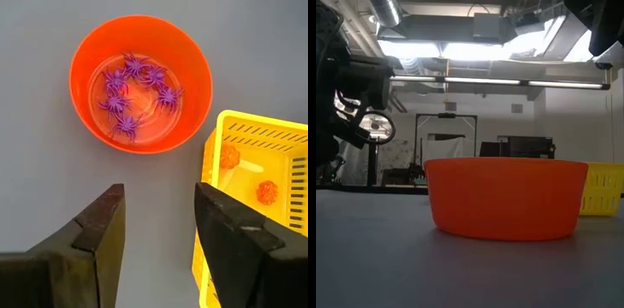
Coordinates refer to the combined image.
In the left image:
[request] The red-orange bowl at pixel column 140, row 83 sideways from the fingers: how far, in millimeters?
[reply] 2 millimeters left
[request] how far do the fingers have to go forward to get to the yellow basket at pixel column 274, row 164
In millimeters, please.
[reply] about 158 millimeters
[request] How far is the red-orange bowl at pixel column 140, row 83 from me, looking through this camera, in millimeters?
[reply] about 265 millimeters
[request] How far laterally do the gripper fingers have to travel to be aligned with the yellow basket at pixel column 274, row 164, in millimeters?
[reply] 130 millimeters right
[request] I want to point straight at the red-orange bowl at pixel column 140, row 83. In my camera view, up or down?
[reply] up
